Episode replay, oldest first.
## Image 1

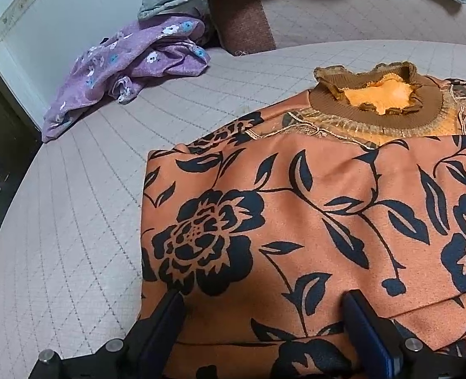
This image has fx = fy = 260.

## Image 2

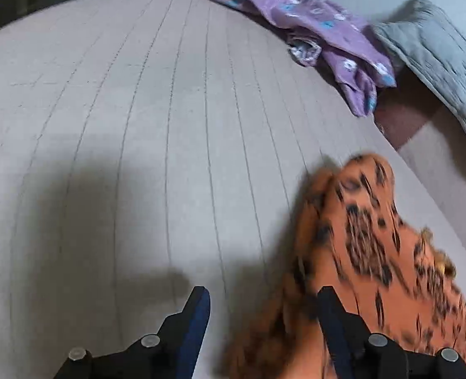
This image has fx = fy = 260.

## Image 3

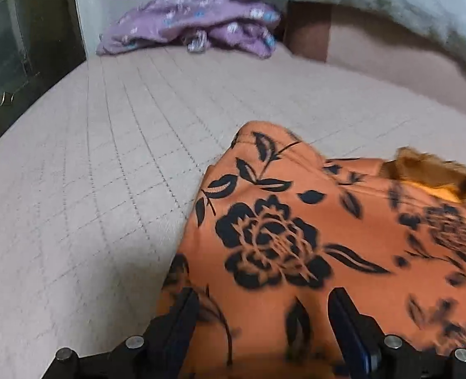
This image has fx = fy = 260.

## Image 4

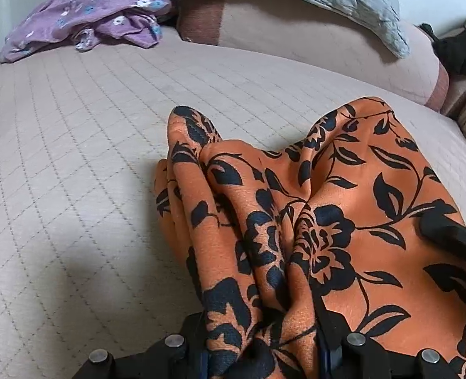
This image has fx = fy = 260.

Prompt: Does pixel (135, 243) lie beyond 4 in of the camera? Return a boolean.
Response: true

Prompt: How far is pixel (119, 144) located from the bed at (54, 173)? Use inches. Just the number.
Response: 3.1

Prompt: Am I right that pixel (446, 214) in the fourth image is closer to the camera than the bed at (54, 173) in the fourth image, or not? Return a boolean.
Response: true

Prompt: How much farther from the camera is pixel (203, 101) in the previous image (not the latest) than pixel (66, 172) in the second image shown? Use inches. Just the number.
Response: 7.1

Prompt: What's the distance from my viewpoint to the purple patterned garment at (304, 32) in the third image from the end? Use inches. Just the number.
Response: 16.2

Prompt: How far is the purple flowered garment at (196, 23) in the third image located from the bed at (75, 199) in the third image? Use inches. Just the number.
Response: 17.3

